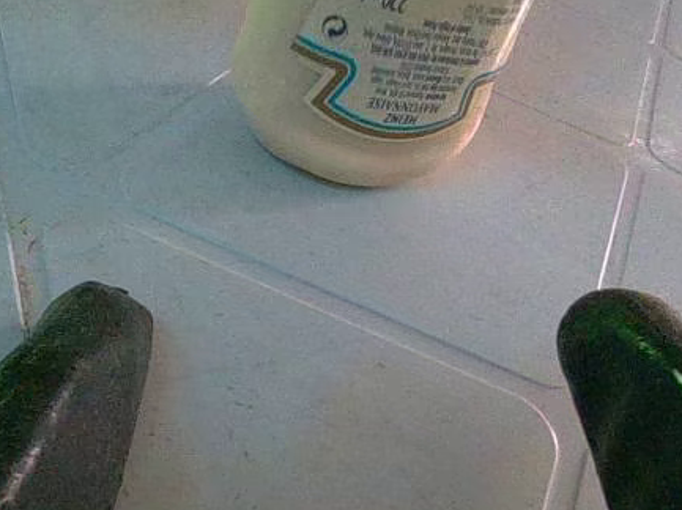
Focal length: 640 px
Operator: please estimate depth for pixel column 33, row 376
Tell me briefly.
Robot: I'd say 6.9 centimeters.
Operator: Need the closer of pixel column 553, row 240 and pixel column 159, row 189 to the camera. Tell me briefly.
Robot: Should be pixel column 159, row 189.
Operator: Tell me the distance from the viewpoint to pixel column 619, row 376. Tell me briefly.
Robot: 8.7 centimeters.
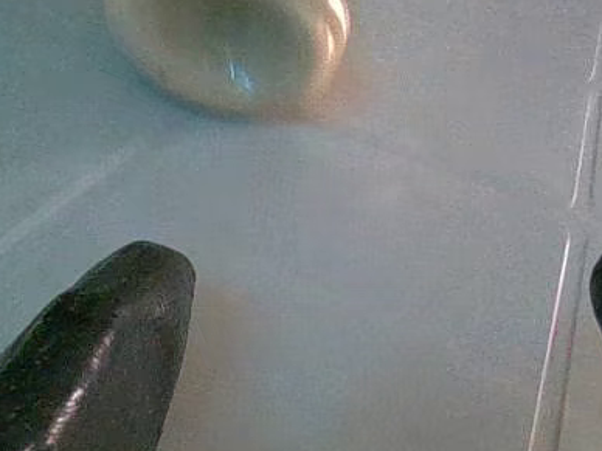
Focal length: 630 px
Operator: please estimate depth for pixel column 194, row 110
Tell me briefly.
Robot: I'd say 17.0 centimeters.
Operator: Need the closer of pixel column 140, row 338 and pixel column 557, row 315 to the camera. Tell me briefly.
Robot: Should be pixel column 140, row 338.
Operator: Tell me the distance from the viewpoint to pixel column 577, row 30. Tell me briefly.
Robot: 26.5 centimeters.
